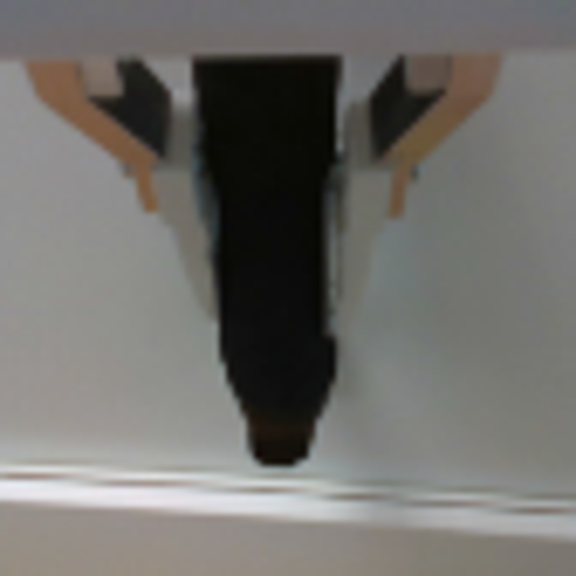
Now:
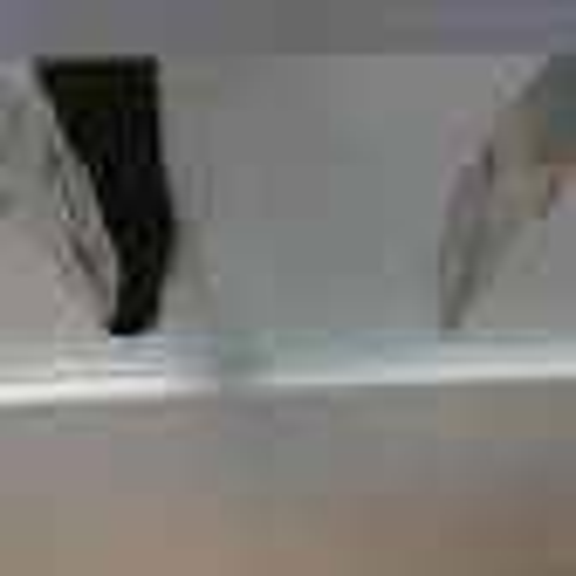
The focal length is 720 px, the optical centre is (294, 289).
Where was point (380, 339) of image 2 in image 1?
[156, 455]
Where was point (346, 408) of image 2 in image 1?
[136, 527]
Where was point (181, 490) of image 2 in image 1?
out of view
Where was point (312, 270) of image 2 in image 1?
[53, 375]
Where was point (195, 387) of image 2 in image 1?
out of view
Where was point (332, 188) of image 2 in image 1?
[41, 290]
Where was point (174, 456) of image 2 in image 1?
out of view
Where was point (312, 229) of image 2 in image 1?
[36, 331]
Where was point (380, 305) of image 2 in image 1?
[144, 417]
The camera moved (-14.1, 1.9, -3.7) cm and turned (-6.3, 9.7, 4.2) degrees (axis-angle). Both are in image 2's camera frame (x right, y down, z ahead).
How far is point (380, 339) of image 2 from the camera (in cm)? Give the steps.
Match in image 1: (156, 455)
Lens distortion: small
Corrected for the turn = (156, 455) rotated by (6.3, -9.7, -4.2) degrees = (39, 393)
Shift in x = 39 − 380 = -341 px
Pixels from centre = 39 − 294 = -255 px
Depth = (focal length × move right − pixels from centre × move ahead) / shift = (720 × (-14.1) − (-255) × (-3.7)) / (-341) = (-10152 − 943.5) / (-341) = -11095.5 / (-341) = 32.5 cm
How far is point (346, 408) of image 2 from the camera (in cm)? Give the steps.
Match in image 1: (136, 527)
Lens distortion: small
Corrected for the turn = (136, 527) rotated by (6.3, -9.7, -4.2) degrees = (25, 467)
Shift in x = 25 − 346 = -321 px
Pixels from centre = 25 − 294 = -269 px
Depth = (focal length × move right − pixels from centre × move ahead) / shift = (720 × (-14.1) − (-269) × (-3.7)) / (-321) = (-10152 − 995.3) / (-321) = -11147.3 / (-321) = 34.7 cm
